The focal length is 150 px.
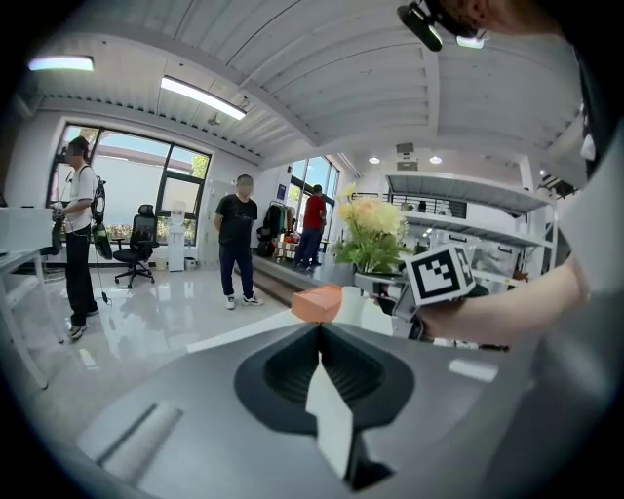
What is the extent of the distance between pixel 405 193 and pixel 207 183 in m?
3.811

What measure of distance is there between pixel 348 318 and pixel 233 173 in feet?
12.921

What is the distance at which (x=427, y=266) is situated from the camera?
0.544 feet

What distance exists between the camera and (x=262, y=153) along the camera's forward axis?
3.210 m

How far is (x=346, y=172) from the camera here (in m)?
7.023

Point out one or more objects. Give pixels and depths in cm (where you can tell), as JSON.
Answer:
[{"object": "white vase", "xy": [357, 305], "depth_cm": 28.1}, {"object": "orange box", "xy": [318, 303], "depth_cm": 47.9}, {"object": "bouquet", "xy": [370, 234], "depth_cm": 25.9}, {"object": "office chair", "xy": [136, 248]}]

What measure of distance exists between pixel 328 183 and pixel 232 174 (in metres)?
4.366

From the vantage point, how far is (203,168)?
263.6 cm

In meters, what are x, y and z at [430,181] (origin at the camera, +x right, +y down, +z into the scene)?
(1.222, -0.721, 1.229)

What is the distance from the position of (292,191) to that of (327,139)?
2.686 m

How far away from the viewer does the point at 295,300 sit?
51.8cm

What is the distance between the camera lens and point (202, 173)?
8.739ft

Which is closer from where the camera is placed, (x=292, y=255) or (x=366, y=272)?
(x=366, y=272)

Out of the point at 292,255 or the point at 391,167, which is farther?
the point at 391,167

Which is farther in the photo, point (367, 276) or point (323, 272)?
point (323, 272)

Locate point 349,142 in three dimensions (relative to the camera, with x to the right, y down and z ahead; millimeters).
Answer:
(572, -1742, 2040)

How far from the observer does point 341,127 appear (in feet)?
6.453

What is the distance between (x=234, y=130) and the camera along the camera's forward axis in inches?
86.77
